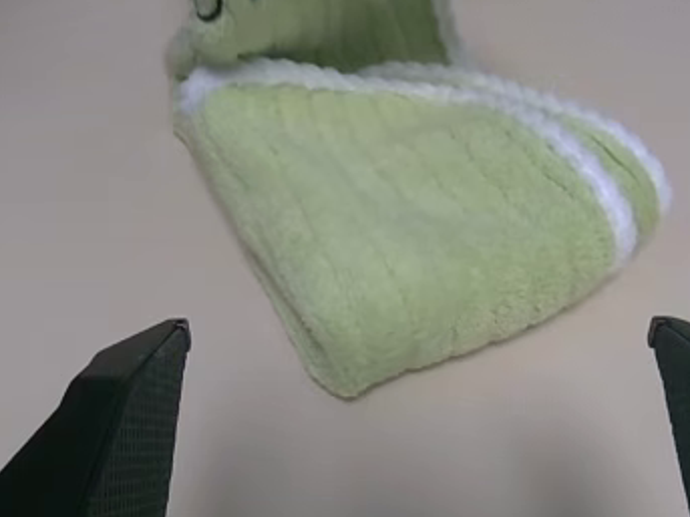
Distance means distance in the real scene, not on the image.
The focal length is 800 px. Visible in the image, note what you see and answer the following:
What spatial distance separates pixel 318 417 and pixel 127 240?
0.095 meters

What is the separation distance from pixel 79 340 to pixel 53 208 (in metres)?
0.065

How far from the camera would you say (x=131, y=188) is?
0.920 feet

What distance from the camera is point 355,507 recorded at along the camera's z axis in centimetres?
19.0

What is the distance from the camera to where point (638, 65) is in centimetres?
33.0

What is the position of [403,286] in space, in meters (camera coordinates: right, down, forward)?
(0.015, 0.008, 0.210)

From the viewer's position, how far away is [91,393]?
10.0cm

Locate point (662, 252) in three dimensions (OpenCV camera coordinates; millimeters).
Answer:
(101, -2, 250)

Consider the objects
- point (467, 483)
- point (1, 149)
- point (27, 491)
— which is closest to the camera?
point (27, 491)

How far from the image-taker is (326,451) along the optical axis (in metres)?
0.201

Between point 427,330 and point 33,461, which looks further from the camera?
point 427,330

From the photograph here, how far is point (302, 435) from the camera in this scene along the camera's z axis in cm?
20.5

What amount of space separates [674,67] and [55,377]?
0.875 feet

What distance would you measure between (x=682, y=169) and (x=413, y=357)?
0.439 ft

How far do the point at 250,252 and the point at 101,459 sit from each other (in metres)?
0.166

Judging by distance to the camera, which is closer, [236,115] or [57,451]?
[57,451]

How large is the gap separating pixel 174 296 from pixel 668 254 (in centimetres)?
15.5

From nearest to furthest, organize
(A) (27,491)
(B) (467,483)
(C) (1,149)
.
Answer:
(A) (27,491), (B) (467,483), (C) (1,149)

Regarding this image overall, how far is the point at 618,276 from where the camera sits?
243 millimetres

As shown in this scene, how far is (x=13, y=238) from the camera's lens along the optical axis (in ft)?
0.858

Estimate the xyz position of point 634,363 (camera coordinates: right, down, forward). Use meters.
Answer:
(0.082, 0.030, 0.221)

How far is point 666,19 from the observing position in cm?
35.6
